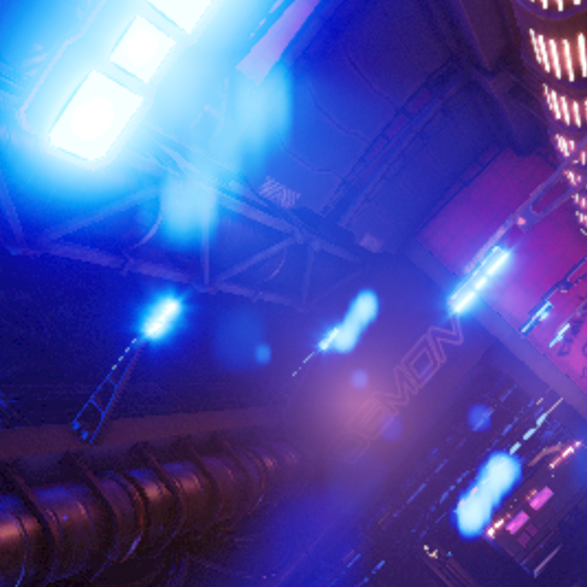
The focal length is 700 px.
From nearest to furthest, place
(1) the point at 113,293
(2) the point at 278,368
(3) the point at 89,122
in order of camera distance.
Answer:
1. (3) the point at 89,122
2. (2) the point at 278,368
3. (1) the point at 113,293

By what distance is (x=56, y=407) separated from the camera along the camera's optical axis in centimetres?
2510

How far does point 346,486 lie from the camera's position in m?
21.3

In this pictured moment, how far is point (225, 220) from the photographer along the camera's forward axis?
16284 mm

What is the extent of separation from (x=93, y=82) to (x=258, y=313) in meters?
21.9

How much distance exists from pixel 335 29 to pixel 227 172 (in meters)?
7.34

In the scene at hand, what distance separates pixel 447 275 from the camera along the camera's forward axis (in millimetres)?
18762

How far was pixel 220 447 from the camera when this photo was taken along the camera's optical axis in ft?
63.7

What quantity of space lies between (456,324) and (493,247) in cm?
1456

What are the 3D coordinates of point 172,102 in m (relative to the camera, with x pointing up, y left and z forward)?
(2.41, 1.47, 10.12)

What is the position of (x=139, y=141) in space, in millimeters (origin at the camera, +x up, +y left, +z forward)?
(2588, 2610, 13853)

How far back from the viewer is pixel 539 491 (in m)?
64.7

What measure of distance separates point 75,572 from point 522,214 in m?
10.7

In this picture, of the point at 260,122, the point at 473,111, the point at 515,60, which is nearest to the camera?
the point at 260,122

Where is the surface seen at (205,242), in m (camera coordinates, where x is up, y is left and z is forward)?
(0.91, 1.65, 15.11)

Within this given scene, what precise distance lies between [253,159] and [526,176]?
9.15 metres

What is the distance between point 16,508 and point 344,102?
28.7 ft

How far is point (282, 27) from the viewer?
2196 centimetres

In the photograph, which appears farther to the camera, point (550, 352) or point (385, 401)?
point (385, 401)

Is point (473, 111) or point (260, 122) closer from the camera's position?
point (260, 122)

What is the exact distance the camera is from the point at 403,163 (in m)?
16.2

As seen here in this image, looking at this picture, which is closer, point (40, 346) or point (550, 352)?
point (550, 352)

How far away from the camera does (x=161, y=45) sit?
217 cm
